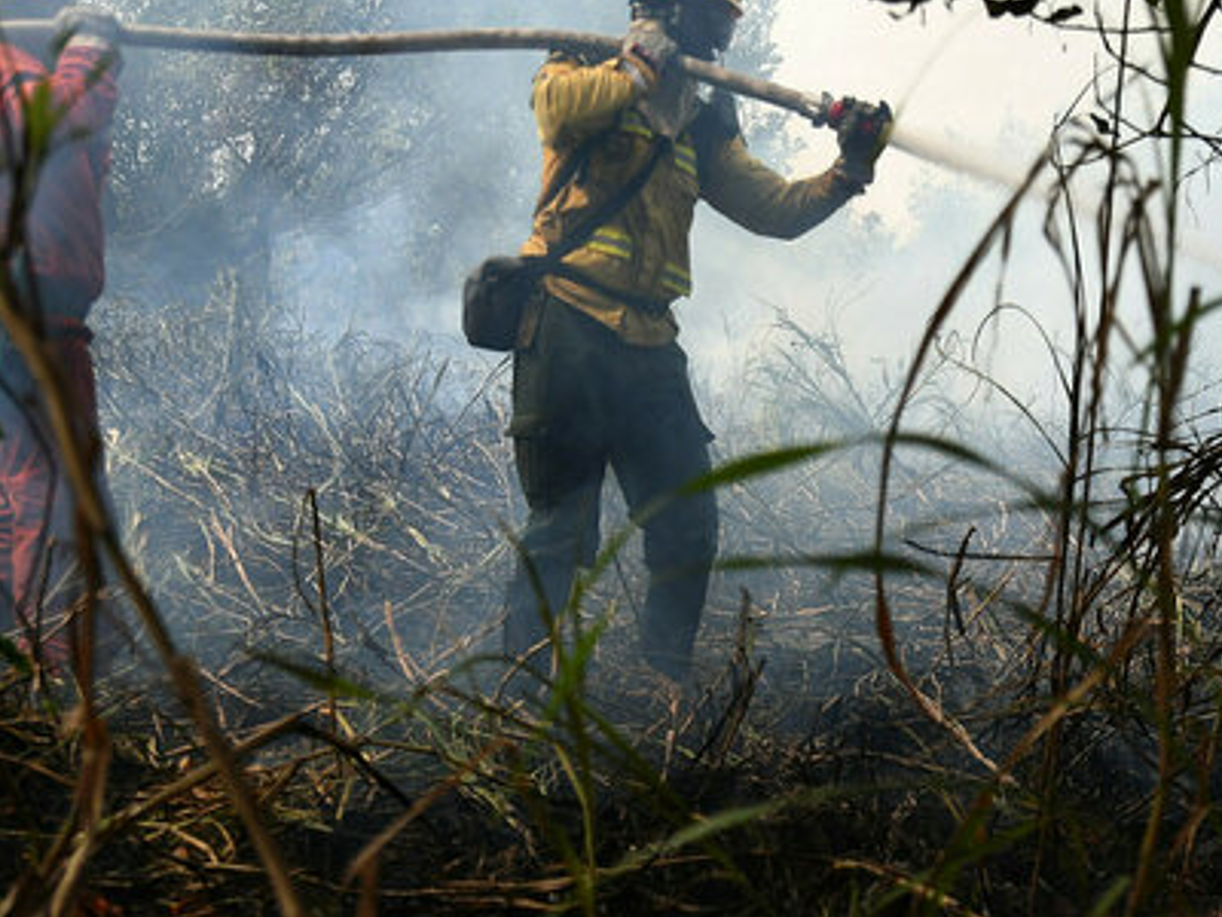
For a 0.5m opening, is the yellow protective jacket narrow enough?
no
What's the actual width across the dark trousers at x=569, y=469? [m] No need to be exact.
0.4m
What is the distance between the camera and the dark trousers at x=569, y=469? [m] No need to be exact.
3.4m
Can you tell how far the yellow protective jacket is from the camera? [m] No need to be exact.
3.4m
